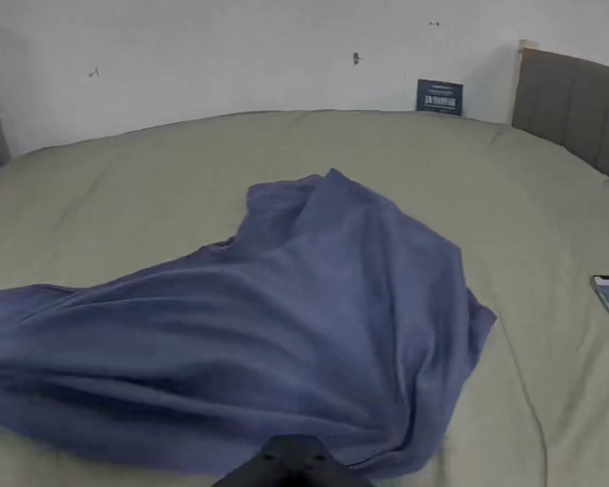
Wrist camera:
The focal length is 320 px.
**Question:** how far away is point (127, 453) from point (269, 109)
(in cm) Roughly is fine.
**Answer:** ~113 centimetres

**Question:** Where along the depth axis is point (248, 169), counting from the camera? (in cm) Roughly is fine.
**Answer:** 56 centimetres.

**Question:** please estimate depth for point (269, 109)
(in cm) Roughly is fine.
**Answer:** Approximately 111 centimetres.

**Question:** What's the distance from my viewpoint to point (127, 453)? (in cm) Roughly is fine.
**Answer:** It's roughly 17 centimetres from the lens.

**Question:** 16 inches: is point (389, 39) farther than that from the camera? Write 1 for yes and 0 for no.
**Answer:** 1

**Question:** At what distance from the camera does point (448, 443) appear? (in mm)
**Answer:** About 179 millimetres from the camera.

